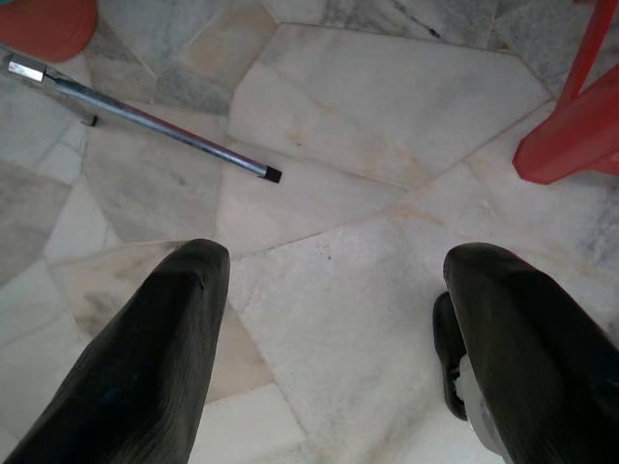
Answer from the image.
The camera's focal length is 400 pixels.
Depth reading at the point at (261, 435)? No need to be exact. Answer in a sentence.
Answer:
I'd say 683 millimetres.
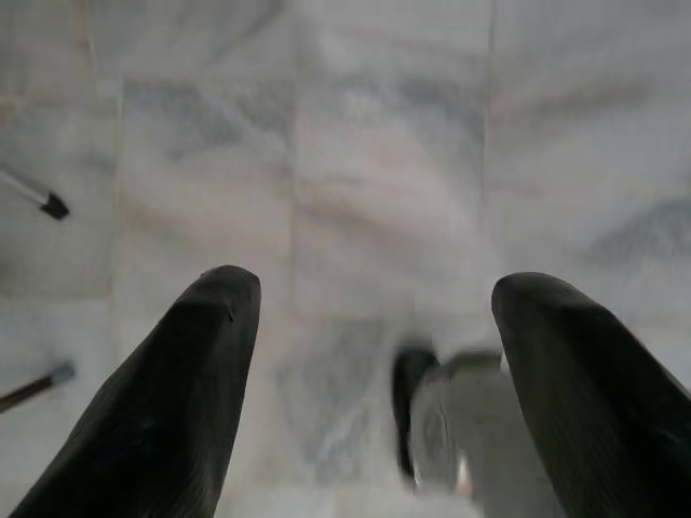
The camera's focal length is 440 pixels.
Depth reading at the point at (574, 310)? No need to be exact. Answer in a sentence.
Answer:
I'd say 75 millimetres.
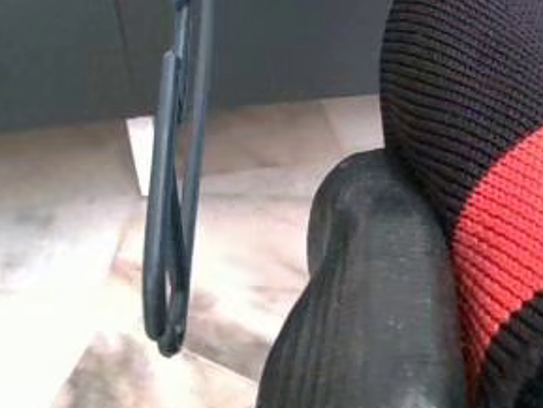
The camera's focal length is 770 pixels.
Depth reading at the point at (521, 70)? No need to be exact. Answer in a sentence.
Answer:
I'd say 73 millimetres.
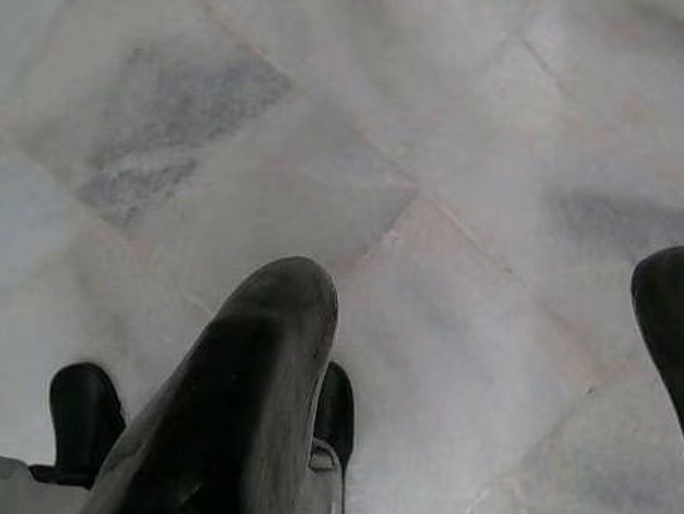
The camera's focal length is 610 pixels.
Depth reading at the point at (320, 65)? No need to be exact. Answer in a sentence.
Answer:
I'd say 657 millimetres.
